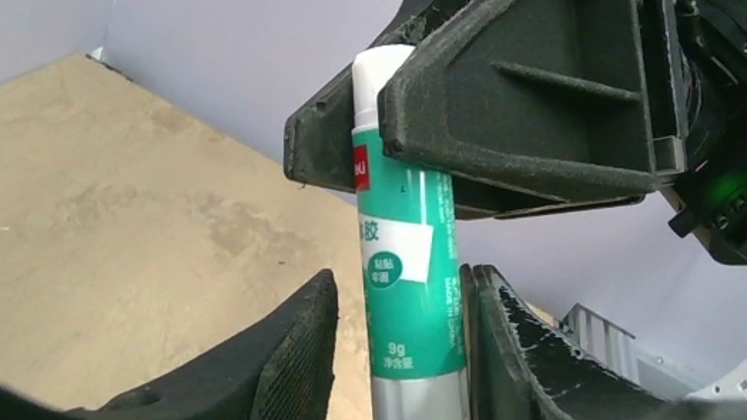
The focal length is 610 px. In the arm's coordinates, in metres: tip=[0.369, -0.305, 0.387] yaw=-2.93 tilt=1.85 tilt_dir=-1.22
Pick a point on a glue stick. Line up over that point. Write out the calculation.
Glue stick: pixel (404, 194)
Spot straight below the gripper: (408, 275)
Gap right in the image: about -0.015 m
Gap up in the image: about -0.020 m (as if seen from straight overhead; perspective puts the point's pixel above the landing spot)
Image right, in the arm's axes = (cos(yaw), sin(yaw)) = (cos(-2.93), sin(-2.93)) = (-0.978, -0.210)
Image up, in the arm's axes = (-sin(yaw), cos(yaw)) = (0.210, -0.978)
Move = gap right * image right + gap up * image up = -0.015 * (-0.978, -0.210) + (-0.020) * (0.210, -0.978) = (0.010, 0.023) m
Goal = tip + move = (0.369, -0.305) + (0.010, 0.023) = (0.379, -0.282) m
Distance to move = sqrt(0.010^2 + 0.023^2) = 0.025 m
Lined up before moving (within 0.02 m)? 0.025 >= 0.02, so no
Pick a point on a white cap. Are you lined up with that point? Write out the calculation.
White cap: pixel (375, 66)
Spot straight below the gripper: (408, 275)
Gap right in the image: about -0.028 m
Gap up in the image: about -0.004 m
Image right, in the arm's axes = (cos(yaw), sin(yaw)) = (cos(-2.93), sin(-2.93)) = (-0.978, -0.210)
Image up, in the arm's axes = (-sin(yaw), cos(yaw)) = (0.210, -0.978)
Move = gap right * image right + gap up * image up = -0.028 * (-0.978, -0.210) + (-0.004) * (0.210, -0.978) = (0.027, 0.010) m
Goal = tip + move = (0.369, -0.305) + (0.027, 0.010) = (0.396, -0.295) m
Distance to move = sqrt(0.027^2 + 0.010^2) = 0.029 m
Lined up (within 0.02 m)? 0.029 >= 0.02, so no
